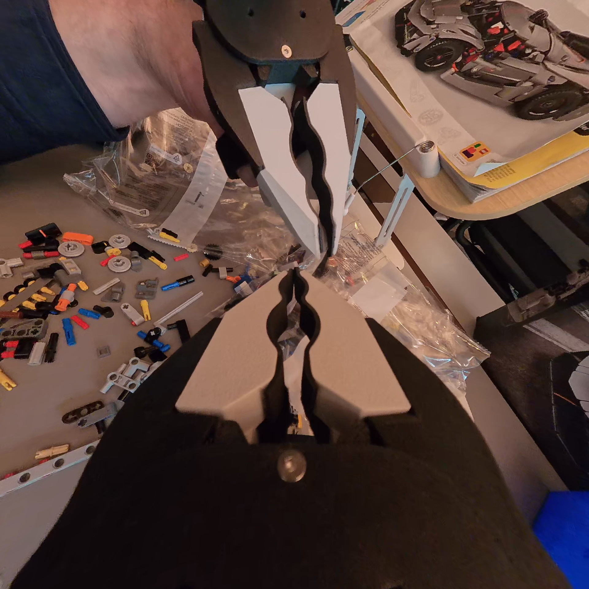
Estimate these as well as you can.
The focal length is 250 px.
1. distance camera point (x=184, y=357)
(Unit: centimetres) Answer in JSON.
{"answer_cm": 7.8}
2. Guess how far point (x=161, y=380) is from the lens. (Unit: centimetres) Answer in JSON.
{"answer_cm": 7.1}
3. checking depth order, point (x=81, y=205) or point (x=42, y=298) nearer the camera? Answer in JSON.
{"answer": "point (x=42, y=298)"}
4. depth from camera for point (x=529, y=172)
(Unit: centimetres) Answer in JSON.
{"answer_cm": 18.3}
